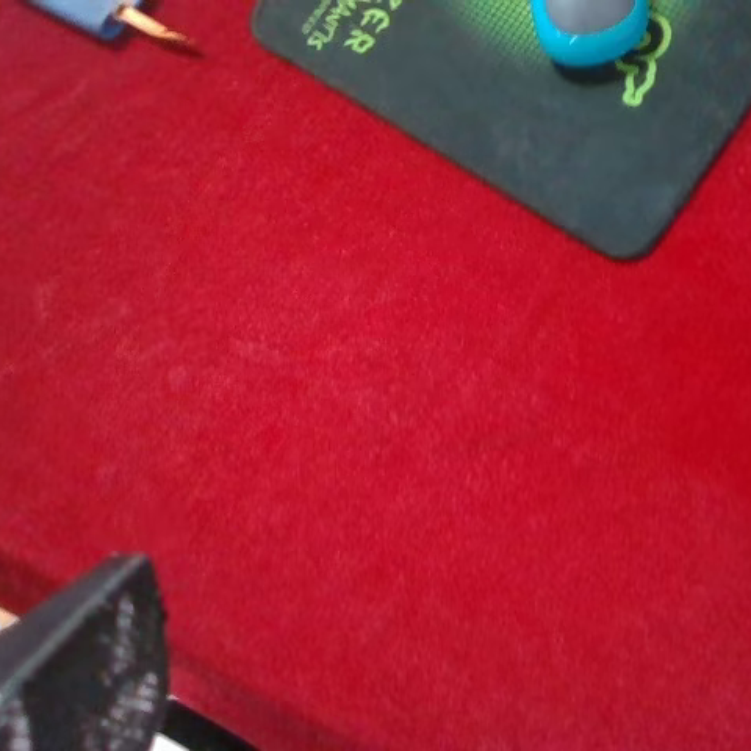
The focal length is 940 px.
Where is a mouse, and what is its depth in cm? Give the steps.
Pixel: (581, 32)
Edge pixels: (537, 33), (645, 33)
Size in pixels = 645 - 537 = 108 px
True size ≈ 5.3 cm
Distance from the camera = focal length · true size / size in pixels = 940 · 5.3 / 108 = 46.1 cm
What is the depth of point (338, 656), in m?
0.424
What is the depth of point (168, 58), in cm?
51.4
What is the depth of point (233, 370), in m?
0.464
